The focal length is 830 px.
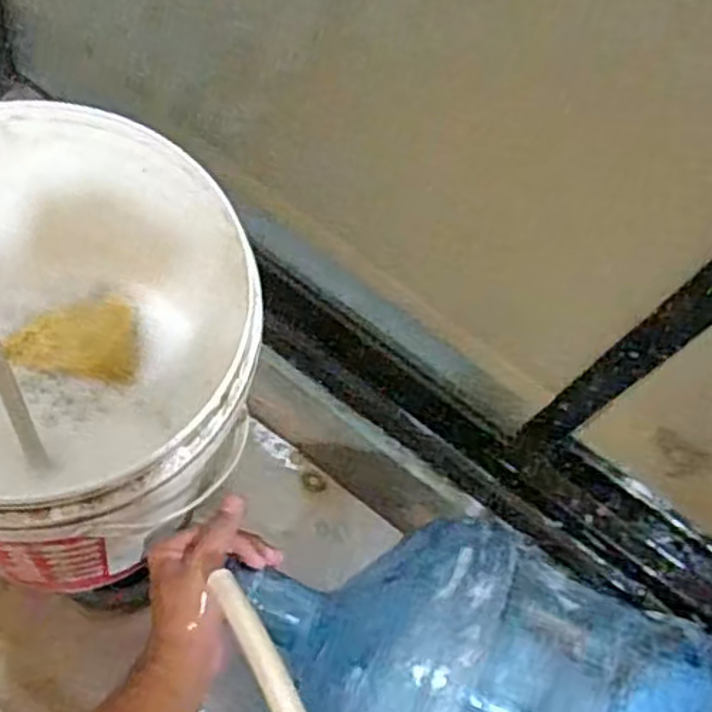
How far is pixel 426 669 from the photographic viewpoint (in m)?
0.51

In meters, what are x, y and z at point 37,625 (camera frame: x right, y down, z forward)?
(-0.290, 0.247, 0.701)

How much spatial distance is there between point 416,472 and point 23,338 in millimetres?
423

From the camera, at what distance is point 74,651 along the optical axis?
27.69 inches

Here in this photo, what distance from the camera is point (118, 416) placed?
692 mm

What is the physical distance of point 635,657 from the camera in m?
0.55

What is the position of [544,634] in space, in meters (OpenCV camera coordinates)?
(0.113, 0.174, 0.531)

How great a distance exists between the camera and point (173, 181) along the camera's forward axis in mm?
605

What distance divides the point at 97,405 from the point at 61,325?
84 millimetres

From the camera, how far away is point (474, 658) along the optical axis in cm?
50.5

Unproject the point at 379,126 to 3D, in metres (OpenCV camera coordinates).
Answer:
(0.014, -0.205, 0.799)

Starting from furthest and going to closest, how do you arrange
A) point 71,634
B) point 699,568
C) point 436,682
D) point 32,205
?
point 699,568 → point 71,634 → point 32,205 → point 436,682

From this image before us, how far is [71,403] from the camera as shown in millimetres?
690

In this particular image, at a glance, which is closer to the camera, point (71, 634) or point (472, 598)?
point (472, 598)

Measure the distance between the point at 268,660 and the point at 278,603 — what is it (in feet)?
0.42

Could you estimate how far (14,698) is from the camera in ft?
2.21

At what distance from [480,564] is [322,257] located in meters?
0.40

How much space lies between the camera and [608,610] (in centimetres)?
58.4

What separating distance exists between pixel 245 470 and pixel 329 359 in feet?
0.51

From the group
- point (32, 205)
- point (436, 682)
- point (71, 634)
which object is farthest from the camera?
point (71, 634)

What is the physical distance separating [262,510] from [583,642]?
0.36m

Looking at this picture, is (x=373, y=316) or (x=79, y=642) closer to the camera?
(x=79, y=642)

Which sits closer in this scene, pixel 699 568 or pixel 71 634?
pixel 71 634
